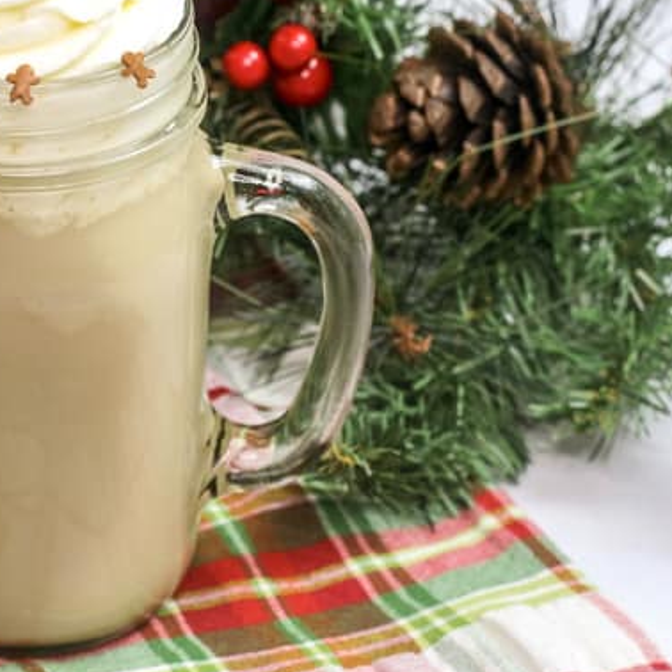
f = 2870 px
A gripper closing on the pine cone located at (480, 114) needs an opening of about 4.9 cm.
For the jar rim located at (9, 127) versus the pine cone located at (480, 114), the deeper object is the pine cone.
